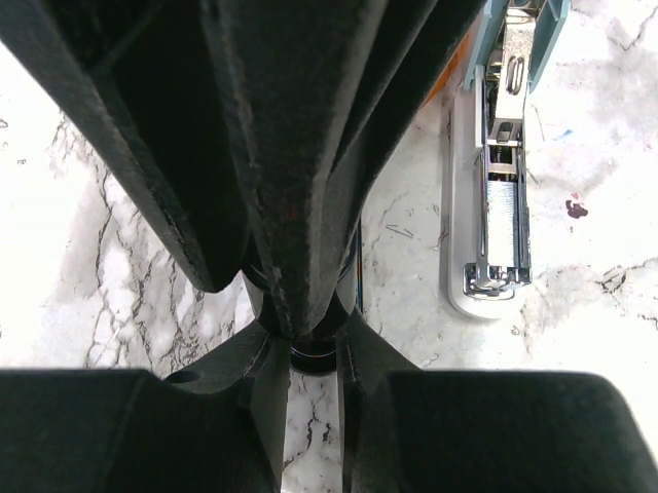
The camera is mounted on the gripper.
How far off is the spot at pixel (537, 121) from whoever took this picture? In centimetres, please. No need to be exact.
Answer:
Around 19 centimetres.
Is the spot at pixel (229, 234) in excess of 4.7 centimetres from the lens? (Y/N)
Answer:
Y
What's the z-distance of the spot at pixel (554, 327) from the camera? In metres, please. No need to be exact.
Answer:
0.16 metres from the camera.
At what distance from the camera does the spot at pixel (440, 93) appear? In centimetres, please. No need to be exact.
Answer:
It's 19 centimetres away.
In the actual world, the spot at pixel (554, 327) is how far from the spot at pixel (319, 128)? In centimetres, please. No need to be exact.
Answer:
That's roughly 16 centimetres.
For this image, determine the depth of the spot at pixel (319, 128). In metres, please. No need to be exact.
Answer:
Looks like 0.04 metres.
